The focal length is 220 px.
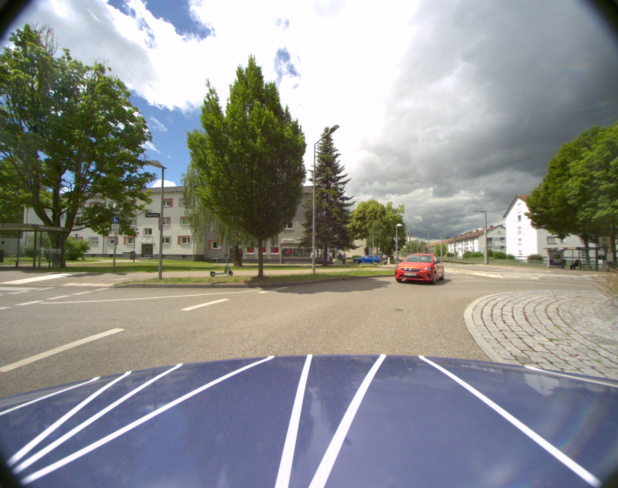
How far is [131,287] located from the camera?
8454mm

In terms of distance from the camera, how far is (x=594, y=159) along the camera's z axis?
17859mm

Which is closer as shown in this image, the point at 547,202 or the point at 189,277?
the point at 189,277

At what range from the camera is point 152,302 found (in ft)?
22.5

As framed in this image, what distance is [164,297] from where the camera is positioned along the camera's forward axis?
291 inches

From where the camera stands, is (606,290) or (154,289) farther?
(154,289)

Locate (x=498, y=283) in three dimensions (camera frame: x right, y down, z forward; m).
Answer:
(8.89, 1.76, 10.24)

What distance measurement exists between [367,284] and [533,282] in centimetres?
942

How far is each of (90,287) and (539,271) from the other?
114 feet

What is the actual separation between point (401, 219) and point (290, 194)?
194 ft

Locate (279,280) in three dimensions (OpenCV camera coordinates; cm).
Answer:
(-157, 172, 1107)

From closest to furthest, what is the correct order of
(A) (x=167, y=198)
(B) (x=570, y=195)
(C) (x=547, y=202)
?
(B) (x=570, y=195)
(C) (x=547, y=202)
(A) (x=167, y=198)

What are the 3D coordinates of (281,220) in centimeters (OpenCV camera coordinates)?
(-148, -132, 1112)

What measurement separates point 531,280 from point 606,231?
19.1 metres

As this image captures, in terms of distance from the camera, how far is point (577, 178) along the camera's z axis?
743 inches

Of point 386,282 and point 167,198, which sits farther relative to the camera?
point 167,198

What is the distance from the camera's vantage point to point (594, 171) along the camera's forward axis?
1810 cm

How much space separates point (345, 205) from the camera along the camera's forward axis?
23641mm

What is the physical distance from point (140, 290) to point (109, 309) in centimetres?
275

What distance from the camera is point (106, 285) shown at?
30.7ft

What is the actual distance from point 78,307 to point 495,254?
7500cm

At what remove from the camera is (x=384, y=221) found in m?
45.5

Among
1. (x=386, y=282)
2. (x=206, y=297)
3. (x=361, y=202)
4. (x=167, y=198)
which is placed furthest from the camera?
(x=361, y=202)
